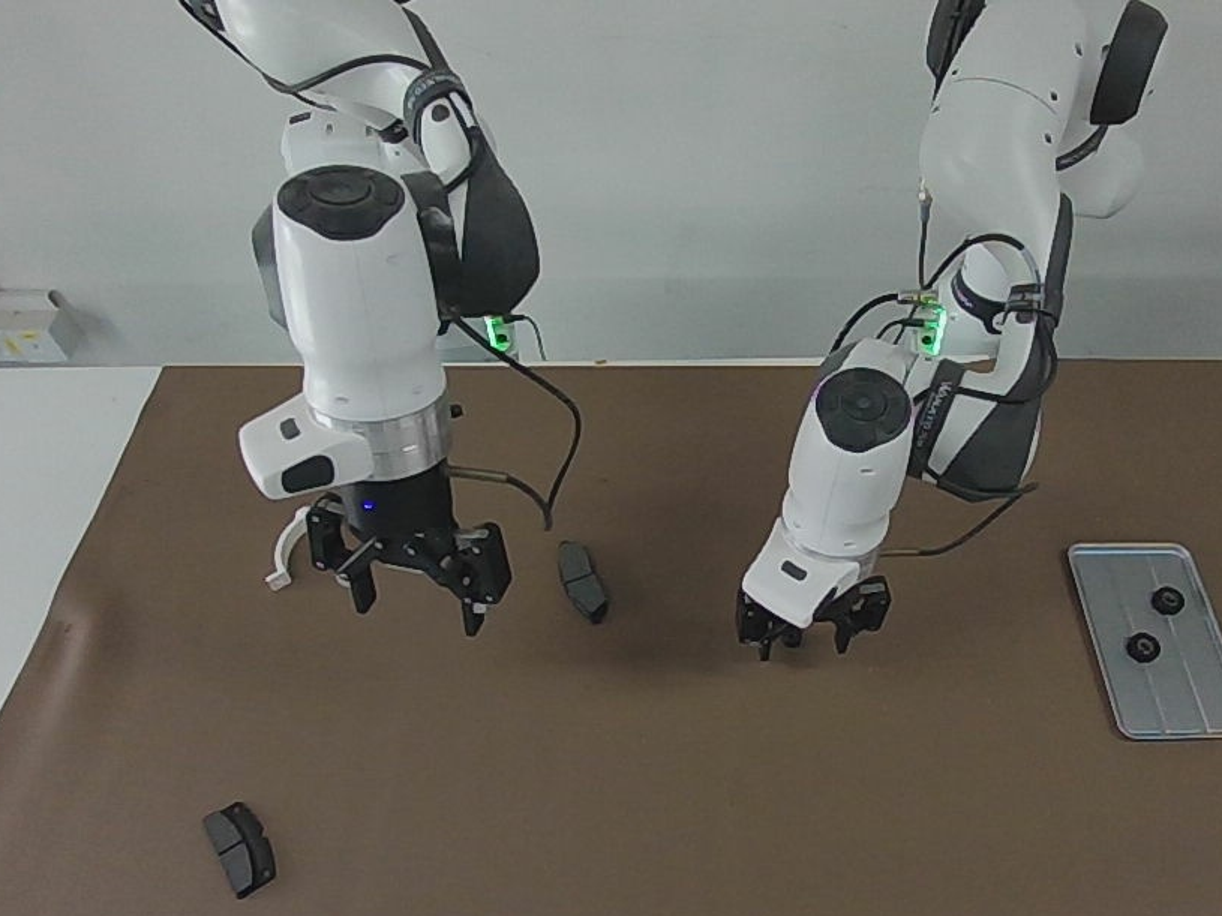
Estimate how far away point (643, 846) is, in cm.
86.3
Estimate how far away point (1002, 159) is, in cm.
72.0
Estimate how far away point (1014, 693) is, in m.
0.963
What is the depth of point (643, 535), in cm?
107.6
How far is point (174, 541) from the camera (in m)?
1.056
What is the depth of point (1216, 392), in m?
1.226
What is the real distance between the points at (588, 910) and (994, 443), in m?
0.539
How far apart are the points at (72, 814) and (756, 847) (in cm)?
64.7
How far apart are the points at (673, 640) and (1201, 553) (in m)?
0.621
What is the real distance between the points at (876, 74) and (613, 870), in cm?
136.3
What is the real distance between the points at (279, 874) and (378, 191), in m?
0.635
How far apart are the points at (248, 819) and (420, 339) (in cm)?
56.2
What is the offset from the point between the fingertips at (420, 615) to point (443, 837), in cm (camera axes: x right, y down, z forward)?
-1.9, 21.8, 12.2
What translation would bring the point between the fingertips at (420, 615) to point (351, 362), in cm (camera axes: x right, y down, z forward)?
2.5, -16.6, -19.9
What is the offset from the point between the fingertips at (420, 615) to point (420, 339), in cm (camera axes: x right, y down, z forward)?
6.0, -18.3, -18.2
